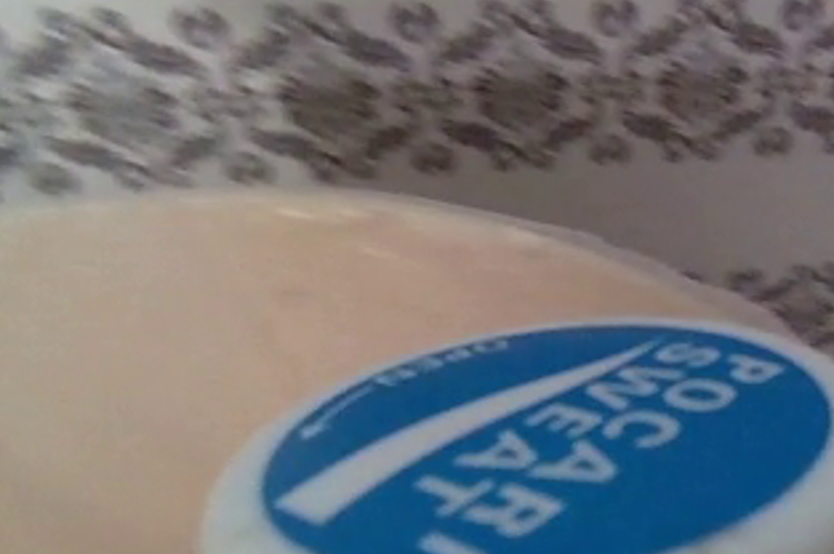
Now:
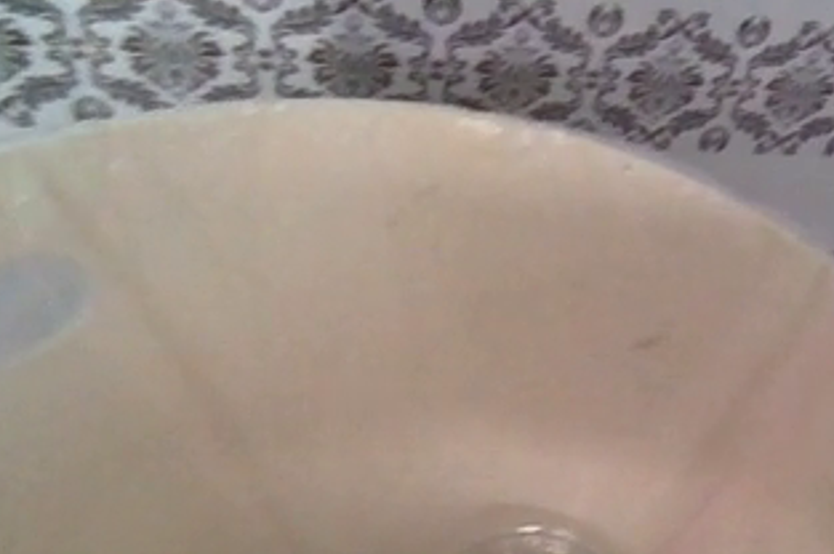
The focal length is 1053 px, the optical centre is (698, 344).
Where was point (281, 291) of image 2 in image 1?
[145, 427]
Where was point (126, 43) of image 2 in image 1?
[67, 101]
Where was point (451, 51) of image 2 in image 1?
[437, 72]
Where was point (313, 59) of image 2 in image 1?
[280, 98]
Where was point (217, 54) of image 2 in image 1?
[169, 103]
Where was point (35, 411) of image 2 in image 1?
out of view
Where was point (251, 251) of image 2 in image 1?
[88, 388]
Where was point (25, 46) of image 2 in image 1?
out of view
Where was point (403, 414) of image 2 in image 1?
hidden
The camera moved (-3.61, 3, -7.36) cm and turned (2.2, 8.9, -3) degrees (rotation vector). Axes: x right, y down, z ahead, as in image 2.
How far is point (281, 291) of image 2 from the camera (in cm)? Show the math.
Match in image 1: (145, 427)
Lens distortion: small
Corrected for the turn = (145, 427) rotated by (-2.2, -8.9, 3) degrees = (-92, 442)
Disparity in x = -92 - 281 = -373 px
Pixels from centre = -92 - 698 = -790 px
Depth = (focal length * move right - pixels from centre * move ahead) / disparity = (1053 * (-3.61) - (-790) * (-7.36)) / (-373) = (-3801.33 - 5814.4) / (-373) = -9615.73 / (-373) = 25.8 cm
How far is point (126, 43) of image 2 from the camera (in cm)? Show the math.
Match in image 1: (67, 101)
Lens distortion: too large to triangulate
Estimated depth ≈ 35.4 cm
